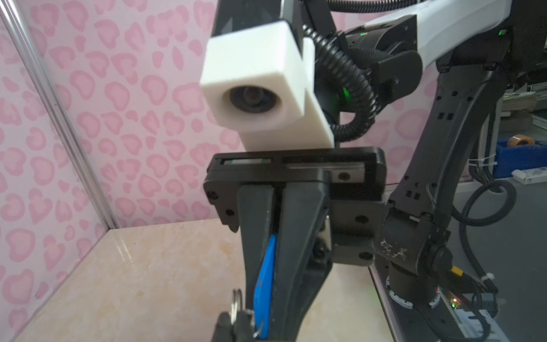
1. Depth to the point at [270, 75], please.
Approx. 3.4 in
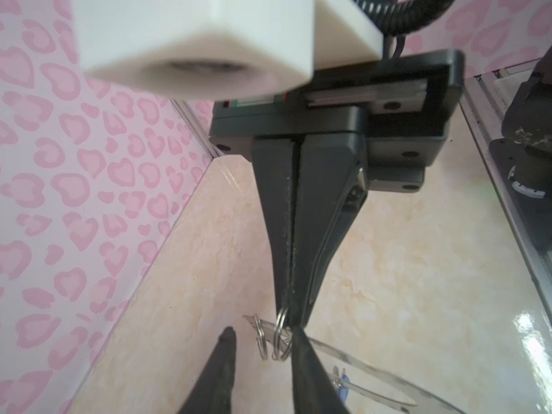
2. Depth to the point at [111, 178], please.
Approx. 21.9 in
